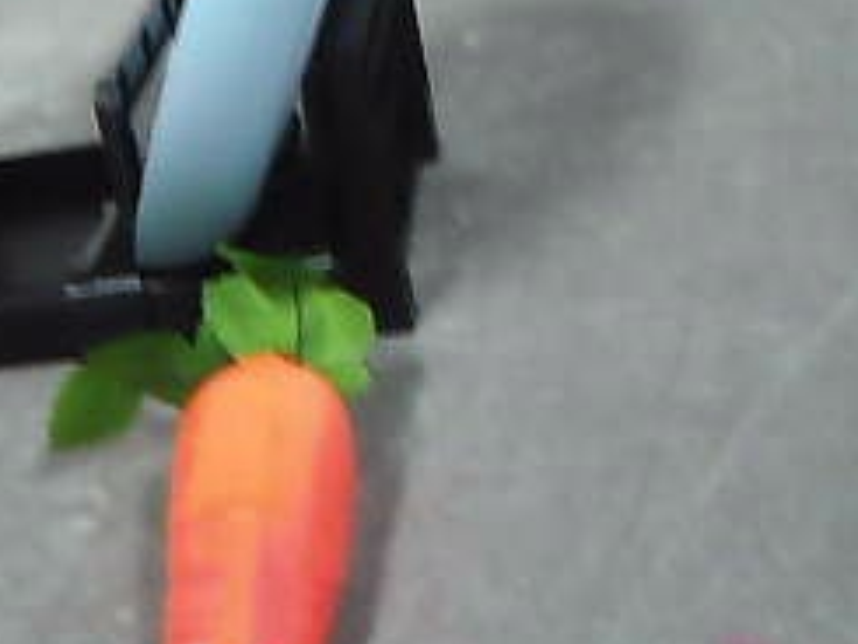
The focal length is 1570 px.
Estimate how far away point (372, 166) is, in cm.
40.9
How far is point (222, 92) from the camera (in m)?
0.365
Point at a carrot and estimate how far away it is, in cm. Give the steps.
Position in the image: (264, 442)
Opposite edges: (168, 517), (350, 530)
Apparent size = √((350 − 168)² + (530 − 517)²) = 182 px
True size ≈ 3.8 cm
Depth = focal length × true size ÷ apparent size = 1570 × 3.8 ÷ 182 = 32.8 cm
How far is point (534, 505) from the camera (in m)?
0.348
